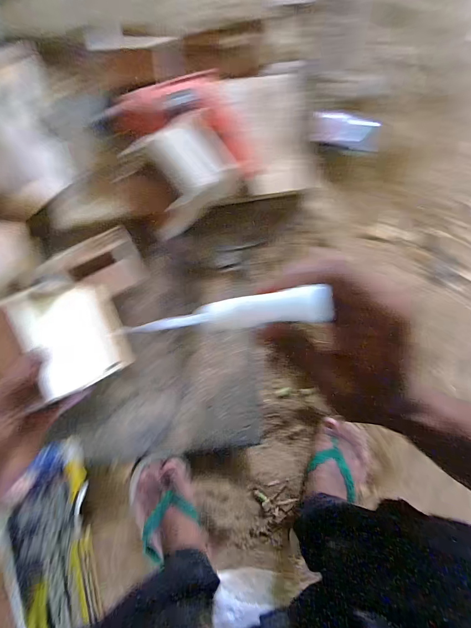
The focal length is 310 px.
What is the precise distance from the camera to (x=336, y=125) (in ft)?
1.829

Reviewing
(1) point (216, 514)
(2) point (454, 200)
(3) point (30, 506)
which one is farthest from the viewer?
(2) point (454, 200)

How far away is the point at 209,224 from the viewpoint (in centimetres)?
53.7

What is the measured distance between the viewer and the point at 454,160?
2.049 feet

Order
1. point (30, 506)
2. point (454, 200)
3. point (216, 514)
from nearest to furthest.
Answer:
point (30, 506) < point (216, 514) < point (454, 200)

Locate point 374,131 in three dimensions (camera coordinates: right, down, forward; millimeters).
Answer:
(252, -331, 564)

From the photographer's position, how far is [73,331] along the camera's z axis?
30.9 cm

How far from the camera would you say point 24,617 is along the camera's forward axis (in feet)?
1.138

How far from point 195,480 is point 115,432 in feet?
0.523

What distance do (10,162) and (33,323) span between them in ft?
1.120

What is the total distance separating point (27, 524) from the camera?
1.193ft

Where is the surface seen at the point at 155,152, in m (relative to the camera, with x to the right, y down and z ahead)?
(-0.109, -0.221, 0.423)

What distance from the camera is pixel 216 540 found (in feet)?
1.831

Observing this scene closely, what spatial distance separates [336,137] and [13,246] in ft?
1.834

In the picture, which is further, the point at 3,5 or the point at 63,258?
the point at 3,5

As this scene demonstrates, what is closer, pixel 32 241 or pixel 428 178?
pixel 32 241

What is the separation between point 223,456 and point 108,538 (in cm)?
24.1

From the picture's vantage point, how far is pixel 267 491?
57.0 centimetres

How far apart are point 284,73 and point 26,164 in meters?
0.468

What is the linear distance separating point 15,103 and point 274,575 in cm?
89.6

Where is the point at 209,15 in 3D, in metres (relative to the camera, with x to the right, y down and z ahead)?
(-0.044, -0.503, 0.524)

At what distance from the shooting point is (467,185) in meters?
0.622
